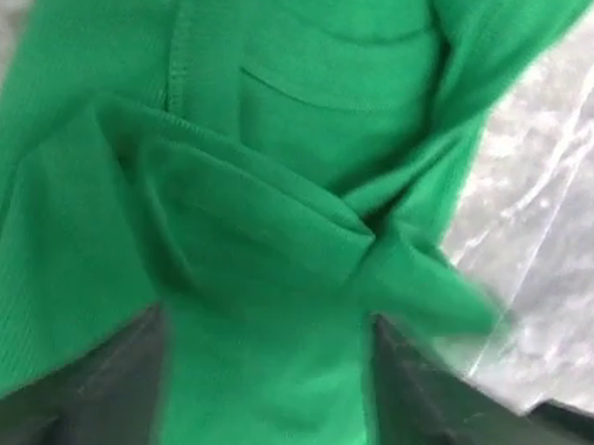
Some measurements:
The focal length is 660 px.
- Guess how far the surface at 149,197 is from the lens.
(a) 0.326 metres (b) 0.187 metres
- (b) 0.187 metres
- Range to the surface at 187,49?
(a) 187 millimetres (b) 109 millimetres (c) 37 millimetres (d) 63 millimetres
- (a) 187 millimetres
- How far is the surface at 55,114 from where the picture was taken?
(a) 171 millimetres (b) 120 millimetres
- (a) 171 millimetres
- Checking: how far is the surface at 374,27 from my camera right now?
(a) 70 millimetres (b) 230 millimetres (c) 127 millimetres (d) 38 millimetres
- (b) 230 millimetres
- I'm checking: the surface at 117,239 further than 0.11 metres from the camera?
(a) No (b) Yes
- (b) Yes
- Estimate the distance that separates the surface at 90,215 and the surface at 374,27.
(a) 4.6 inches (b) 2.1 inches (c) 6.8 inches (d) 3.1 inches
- (a) 4.6 inches
